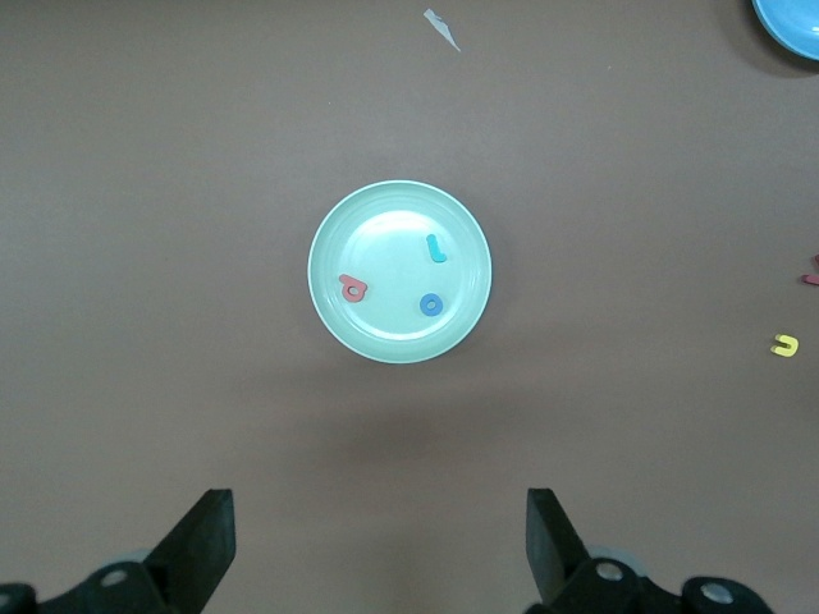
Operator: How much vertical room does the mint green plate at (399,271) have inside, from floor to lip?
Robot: 0.02 meters
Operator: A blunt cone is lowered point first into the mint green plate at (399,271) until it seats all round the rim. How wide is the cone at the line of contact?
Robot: 0.19 meters
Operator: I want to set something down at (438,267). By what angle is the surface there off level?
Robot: 2 degrees
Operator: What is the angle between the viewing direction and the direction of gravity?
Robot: 7 degrees
